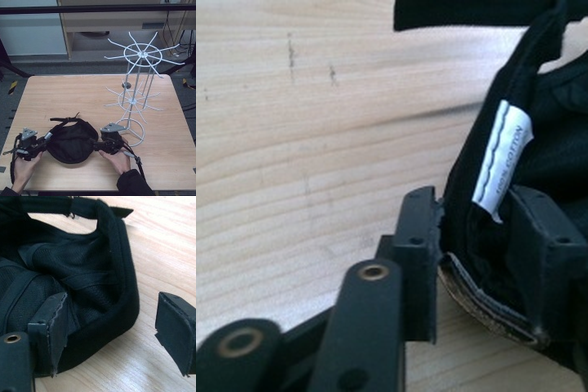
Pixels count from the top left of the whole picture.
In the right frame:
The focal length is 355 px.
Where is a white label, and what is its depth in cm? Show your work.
Position in the image: (502, 160)
Endpoints: (489, 213), (519, 108)
Size in the image = √((519 − 489)² + (213 − 108)²) = 109 px
Real size ≈ 2.9 cm
Depth = focal length × real size / size in the image = 355 × 2.9 / 109 = 9.4 cm
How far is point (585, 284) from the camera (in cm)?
7.0
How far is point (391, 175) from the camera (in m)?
0.160
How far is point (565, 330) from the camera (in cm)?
7.8
